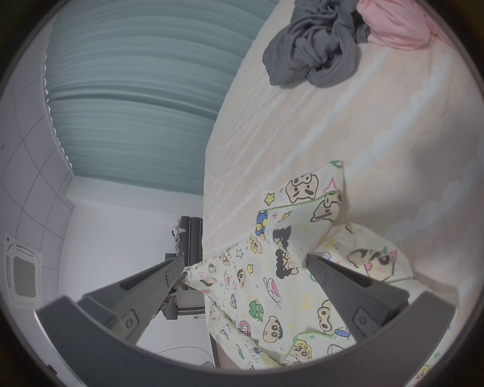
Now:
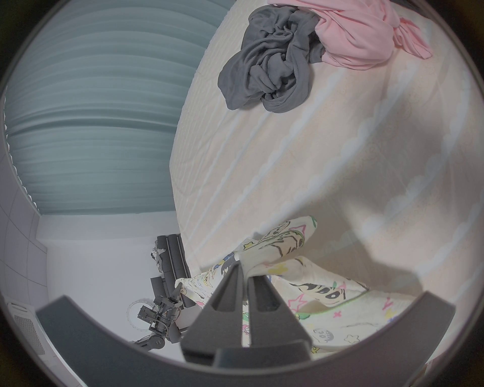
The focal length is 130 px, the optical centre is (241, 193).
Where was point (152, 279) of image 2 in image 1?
[166, 254]
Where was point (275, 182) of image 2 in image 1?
[313, 159]
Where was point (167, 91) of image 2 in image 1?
[212, 77]
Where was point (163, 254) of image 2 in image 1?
[183, 233]
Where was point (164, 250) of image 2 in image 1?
[185, 230]
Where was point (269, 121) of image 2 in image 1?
[312, 97]
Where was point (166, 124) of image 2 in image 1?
[207, 110]
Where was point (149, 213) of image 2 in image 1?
[178, 192]
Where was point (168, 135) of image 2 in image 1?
[207, 121]
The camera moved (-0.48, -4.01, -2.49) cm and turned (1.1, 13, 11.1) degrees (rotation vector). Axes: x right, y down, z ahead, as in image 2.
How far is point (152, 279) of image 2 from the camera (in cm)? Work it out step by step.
In image 1: (166, 254)
Lens distortion: too large to triangulate
Depth: about 144.0 cm
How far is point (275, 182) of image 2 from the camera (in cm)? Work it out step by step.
In image 1: (313, 159)
Lens distortion: too large to triangulate
Depth: about 20.2 cm
